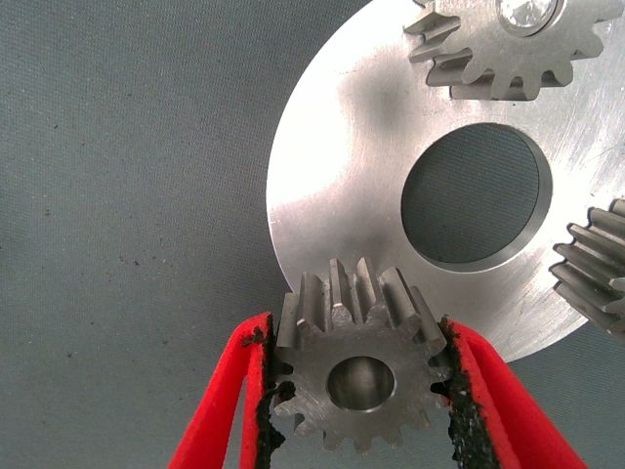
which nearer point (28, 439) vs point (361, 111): point (361, 111)
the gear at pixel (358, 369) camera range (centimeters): 8.9
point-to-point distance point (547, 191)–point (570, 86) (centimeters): 3.4
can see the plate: Yes
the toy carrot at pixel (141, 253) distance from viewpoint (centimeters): Not in view
